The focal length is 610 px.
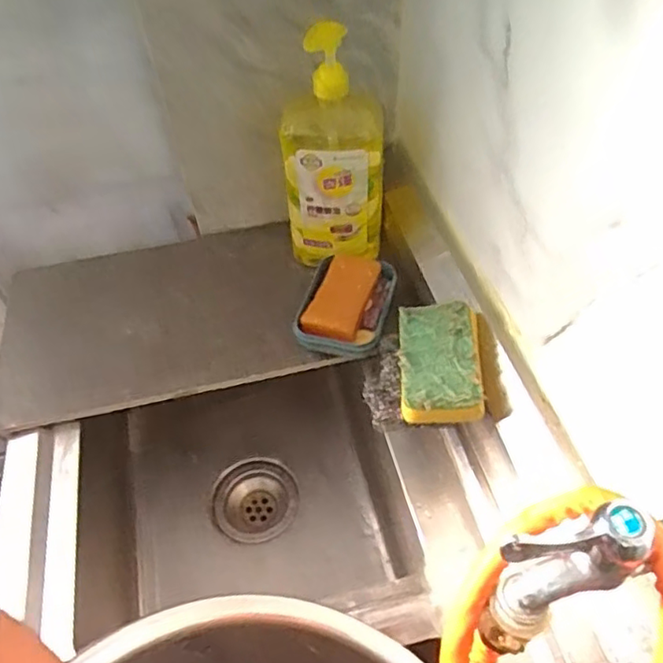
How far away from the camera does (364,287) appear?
2.338ft

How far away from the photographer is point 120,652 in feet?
1.230

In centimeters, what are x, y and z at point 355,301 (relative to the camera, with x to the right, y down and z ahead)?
(2.8, -3.5, 70.2)

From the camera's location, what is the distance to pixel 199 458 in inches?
33.35

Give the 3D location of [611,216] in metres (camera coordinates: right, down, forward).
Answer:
(0.175, -0.072, 0.384)

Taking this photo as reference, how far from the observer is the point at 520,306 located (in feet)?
1.772

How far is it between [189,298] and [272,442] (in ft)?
0.820

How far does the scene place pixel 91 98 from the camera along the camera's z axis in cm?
85.4

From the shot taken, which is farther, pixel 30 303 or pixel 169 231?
pixel 169 231

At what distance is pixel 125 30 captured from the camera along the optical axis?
28.43 inches

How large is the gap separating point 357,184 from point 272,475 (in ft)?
1.367

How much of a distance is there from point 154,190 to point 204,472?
47.8cm

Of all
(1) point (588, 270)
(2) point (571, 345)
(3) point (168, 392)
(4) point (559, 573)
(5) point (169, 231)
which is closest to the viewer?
(4) point (559, 573)

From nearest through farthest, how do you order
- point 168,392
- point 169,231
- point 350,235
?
point 168,392
point 350,235
point 169,231

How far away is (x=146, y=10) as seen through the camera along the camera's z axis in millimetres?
658

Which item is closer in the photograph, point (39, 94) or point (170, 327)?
point (170, 327)

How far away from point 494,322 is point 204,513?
45.5 cm

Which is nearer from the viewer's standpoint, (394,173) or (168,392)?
(168,392)

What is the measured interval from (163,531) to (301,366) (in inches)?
11.17

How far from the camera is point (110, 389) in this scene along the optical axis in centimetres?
65.4

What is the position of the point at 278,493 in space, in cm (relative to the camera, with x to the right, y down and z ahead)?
(-7.2, 22.0, 83.9)

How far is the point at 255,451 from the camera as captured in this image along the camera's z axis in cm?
86.4

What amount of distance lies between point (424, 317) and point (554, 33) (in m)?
0.262
